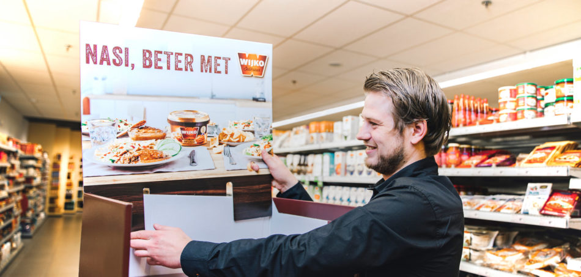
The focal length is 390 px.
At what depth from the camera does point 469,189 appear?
2982 millimetres

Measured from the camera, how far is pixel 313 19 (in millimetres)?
4211

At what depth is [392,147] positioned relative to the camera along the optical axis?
1.15 meters

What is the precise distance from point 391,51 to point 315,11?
1597 millimetres

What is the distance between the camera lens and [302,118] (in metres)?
4.38

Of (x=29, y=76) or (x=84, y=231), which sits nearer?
(x=84, y=231)

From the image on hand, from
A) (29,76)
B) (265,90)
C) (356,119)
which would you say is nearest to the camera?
(265,90)

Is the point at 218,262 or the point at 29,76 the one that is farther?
the point at 29,76

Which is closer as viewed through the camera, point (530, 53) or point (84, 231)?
point (84, 231)

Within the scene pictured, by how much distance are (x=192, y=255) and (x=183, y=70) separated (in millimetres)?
597

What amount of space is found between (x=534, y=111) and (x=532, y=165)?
328 mm

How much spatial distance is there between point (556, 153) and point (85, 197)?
251cm

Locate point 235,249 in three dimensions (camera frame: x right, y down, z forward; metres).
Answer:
(-0.13, 0.27, 0.92)

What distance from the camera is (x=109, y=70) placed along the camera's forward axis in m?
1.13

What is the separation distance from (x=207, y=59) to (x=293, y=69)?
197 inches

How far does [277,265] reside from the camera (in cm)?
89

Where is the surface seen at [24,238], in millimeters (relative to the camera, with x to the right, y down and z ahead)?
(-6248, 2353, 9094)

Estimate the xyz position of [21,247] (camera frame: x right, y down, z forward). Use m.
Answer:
(-5.40, 2.20, 7.77)

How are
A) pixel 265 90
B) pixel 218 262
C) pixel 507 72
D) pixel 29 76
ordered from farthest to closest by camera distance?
pixel 29 76 → pixel 507 72 → pixel 265 90 → pixel 218 262

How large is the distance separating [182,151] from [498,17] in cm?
395

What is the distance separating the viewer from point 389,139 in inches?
45.3

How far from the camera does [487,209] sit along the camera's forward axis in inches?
100

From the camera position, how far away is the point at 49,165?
14.1 metres
